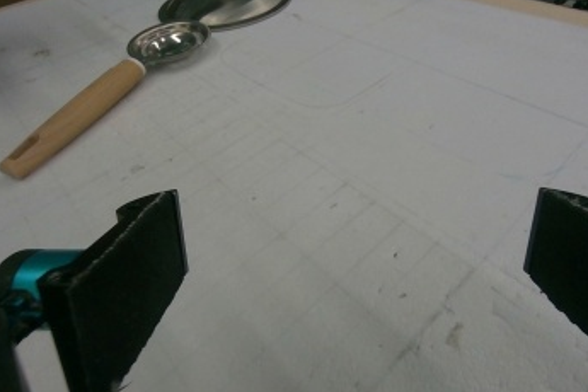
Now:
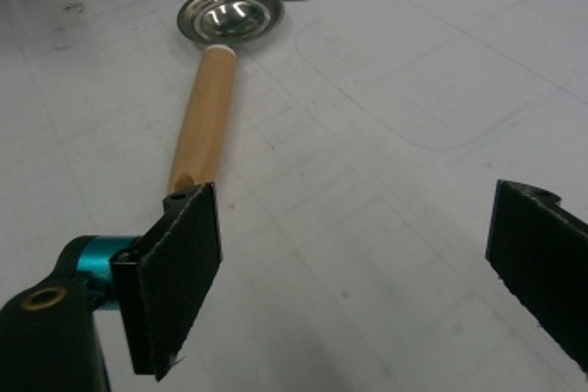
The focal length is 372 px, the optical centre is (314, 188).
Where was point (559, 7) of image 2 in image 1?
[419, 15]
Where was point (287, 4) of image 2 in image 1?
[215, 33]
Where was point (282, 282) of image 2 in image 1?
[206, 197]
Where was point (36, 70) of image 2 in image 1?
[10, 96]
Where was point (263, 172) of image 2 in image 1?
[193, 137]
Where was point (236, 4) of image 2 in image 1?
[173, 35]
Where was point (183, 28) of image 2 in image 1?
[133, 54]
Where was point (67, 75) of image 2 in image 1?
[36, 97]
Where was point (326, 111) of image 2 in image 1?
[243, 95]
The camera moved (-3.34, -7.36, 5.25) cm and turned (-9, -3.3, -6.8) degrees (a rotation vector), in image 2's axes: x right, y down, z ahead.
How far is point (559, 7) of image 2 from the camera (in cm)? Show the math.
Match in image 1: (419, 15)
Lens distortion: small
With the camera's turn undone = (419, 15) rotated by (9, 3.3, 6.8) degrees = (479, -50)
Disparity in x = 479 - 559 = -80 px
Pixels from centre = 479 - 314 = 165 px
Depth = (focal length * move right - pixels from centre * move ahead) / disparity = (372 * (-3.34) - 165 * 5.25) / (-80) = (-1242.48 - 866.25) / (-80) = -2108.73 / (-80) = 26.4 cm
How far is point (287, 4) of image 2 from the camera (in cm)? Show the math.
Match in image 1: (215, 33)
Lens distortion: small
With the camera's turn undone = (215, 33) rotated by (9, 3.3, 6.8) degrees = (254, -49)
Disparity in y = -49 - 4 = -53 px
Pixels from centre = -49 - 188 = -237 px
Depth = (focal length * move down - pixels from centre * move ahead) / disparity = (372 * (-7.36) - (-237) * 5.25) / (-53) = (-2737.92 - (-1244.25)) / (-53) = -1493.67 / (-53) = 28.2 cm
